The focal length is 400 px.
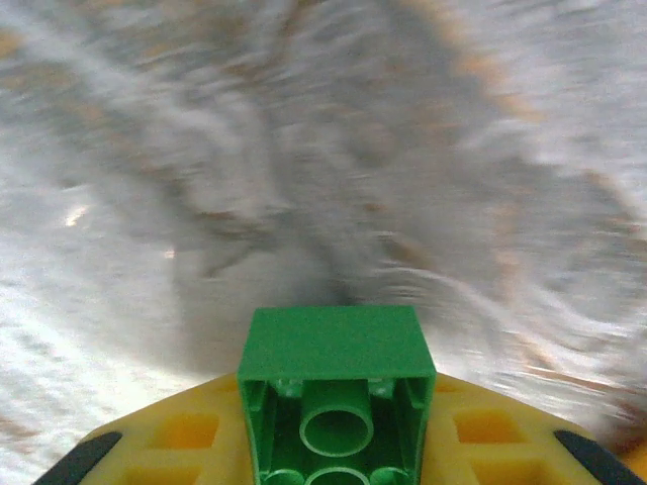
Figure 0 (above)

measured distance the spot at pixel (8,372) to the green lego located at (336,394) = 7.7 cm
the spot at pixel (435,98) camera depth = 7.3 cm
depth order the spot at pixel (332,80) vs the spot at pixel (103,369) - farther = the spot at pixel (103,369)
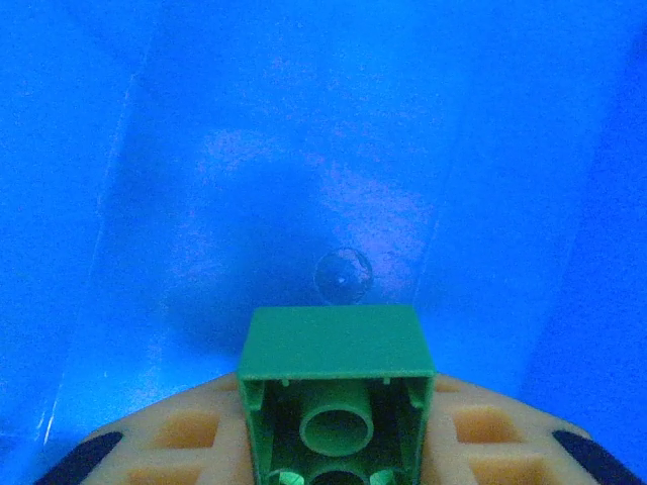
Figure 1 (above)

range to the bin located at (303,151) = 10.3 cm
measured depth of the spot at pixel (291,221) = 10.4 cm
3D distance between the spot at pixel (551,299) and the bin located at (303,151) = 8.4 cm
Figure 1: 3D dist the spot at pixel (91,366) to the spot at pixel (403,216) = 9.0 cm
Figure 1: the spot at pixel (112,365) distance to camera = 10.0 cm
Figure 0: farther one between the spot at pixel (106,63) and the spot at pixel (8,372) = the spot at pixel (8,372)
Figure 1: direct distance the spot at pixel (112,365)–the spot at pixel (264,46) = 8.9 cm
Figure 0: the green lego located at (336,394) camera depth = 7.2 cm
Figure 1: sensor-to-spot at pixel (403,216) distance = 10.8 cm
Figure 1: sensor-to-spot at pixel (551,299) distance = 11.6 cm
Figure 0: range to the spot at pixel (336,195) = 7.9 cm
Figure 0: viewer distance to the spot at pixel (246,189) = 7.7 cm
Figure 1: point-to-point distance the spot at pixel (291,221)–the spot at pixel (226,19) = 5.2 cm
